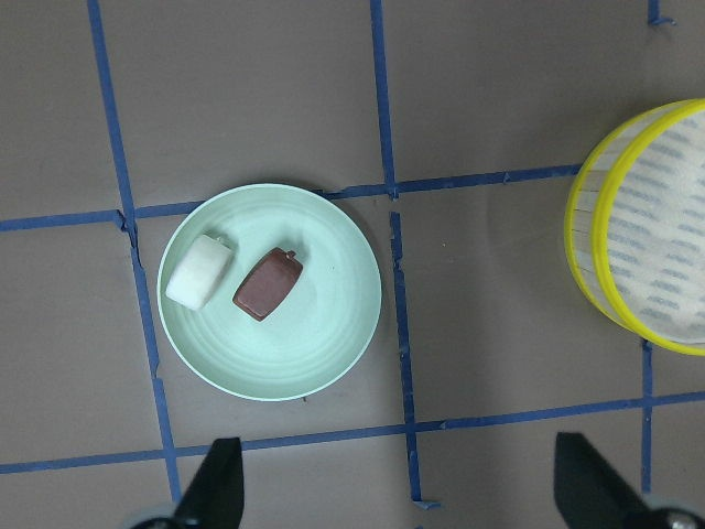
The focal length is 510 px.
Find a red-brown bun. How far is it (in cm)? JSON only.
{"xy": [268, 284], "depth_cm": 43.8}
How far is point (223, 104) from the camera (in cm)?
45.5
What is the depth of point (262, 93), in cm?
45.4
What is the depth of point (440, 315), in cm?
49.6
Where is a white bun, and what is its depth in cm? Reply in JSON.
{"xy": [198, 273], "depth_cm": 43.9}
